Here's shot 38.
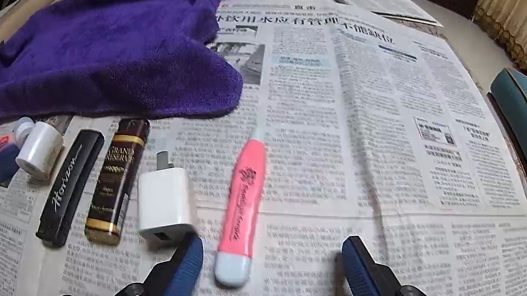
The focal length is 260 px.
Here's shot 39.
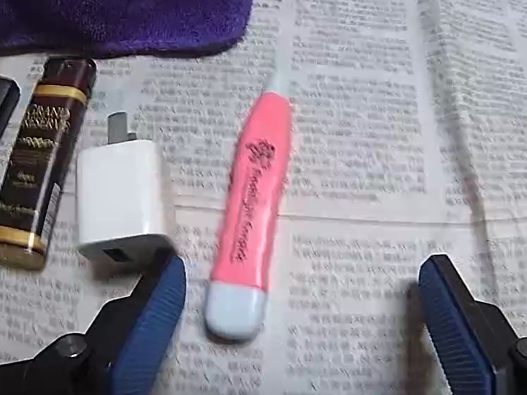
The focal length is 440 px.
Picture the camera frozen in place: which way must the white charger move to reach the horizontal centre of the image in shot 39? Right.
